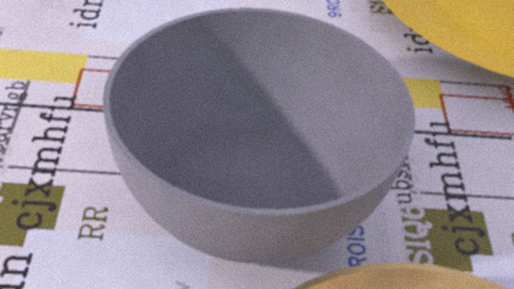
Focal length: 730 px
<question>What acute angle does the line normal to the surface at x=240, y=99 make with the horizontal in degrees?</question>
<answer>Roughly 33 deg</answer>
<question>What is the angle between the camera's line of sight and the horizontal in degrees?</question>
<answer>Roughly 44 deg</answer>
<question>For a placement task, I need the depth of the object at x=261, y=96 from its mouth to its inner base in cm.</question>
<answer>Roughly 5.6 centimeters</answer>
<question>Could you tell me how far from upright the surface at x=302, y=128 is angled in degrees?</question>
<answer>Roughly 37 deg</answer>
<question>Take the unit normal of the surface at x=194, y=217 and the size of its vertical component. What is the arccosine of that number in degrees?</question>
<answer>Roughly 85 deg</answer>
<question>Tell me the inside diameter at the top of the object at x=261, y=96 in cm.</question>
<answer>Roughly 11.9 centimeters</answer>
